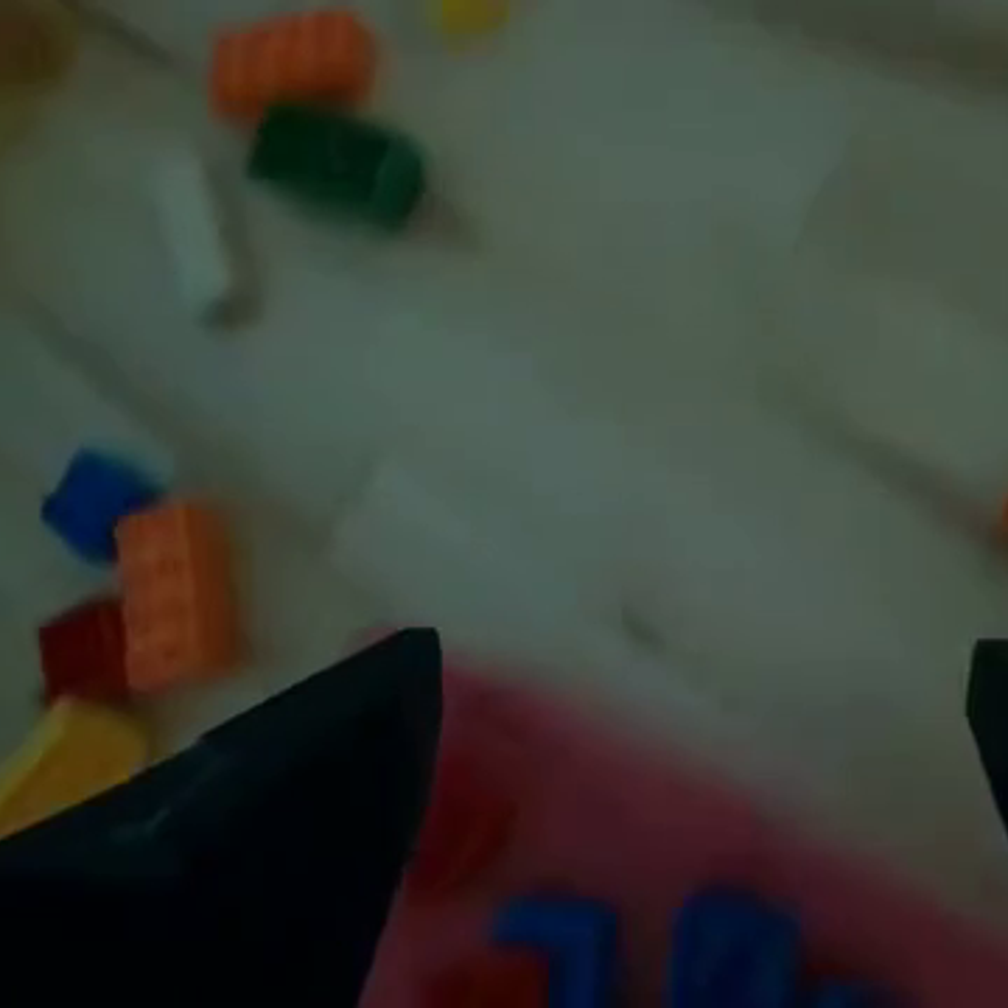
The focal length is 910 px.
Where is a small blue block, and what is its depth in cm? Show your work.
Location: (102, 491)
Endpoints: (68, 544), (126, 462)
Size in the image = sqrt((126 - 68)^2 + (544 - 462)^2) = 100 px
Actual size: about 3.7 cm
Depth = focal length * actual size / size in the image = 910 * 3.7 / 100 = 33.7 cm
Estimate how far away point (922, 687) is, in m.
0.266
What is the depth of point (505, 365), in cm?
32.6
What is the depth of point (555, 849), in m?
0.289
